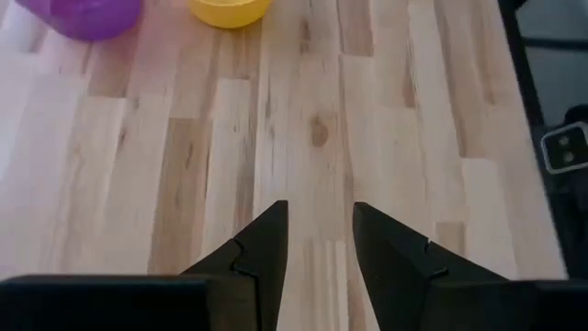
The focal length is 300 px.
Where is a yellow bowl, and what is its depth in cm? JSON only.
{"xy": [240, 14], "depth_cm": 31.2}
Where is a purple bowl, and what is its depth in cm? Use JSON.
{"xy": [86, 19], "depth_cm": 28.2}
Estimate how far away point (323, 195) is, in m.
0.293
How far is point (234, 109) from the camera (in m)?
0.309
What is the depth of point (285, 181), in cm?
29.3
